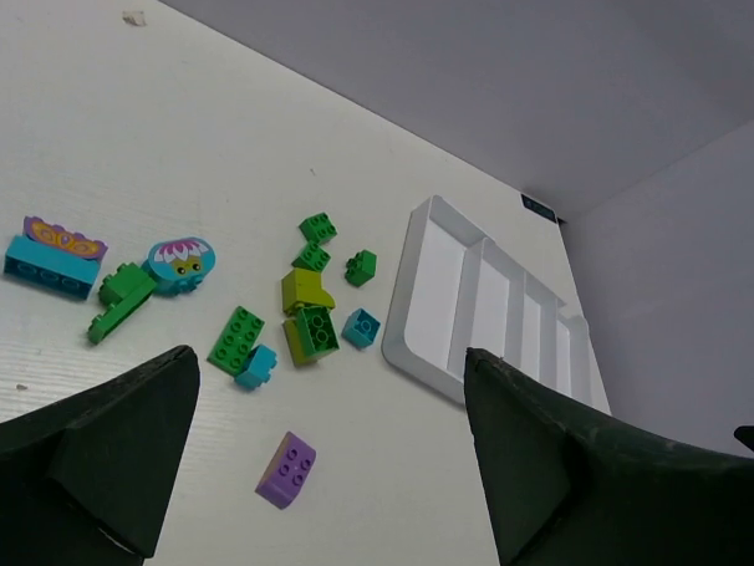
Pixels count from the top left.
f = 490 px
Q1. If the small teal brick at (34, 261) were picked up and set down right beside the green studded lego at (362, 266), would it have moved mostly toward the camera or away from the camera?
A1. Away from the camera

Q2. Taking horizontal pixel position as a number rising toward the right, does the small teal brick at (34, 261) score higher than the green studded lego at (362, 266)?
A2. No

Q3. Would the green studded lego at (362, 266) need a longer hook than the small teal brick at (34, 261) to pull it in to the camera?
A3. Yes

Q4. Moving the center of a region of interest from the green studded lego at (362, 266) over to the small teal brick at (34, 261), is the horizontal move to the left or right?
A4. Left

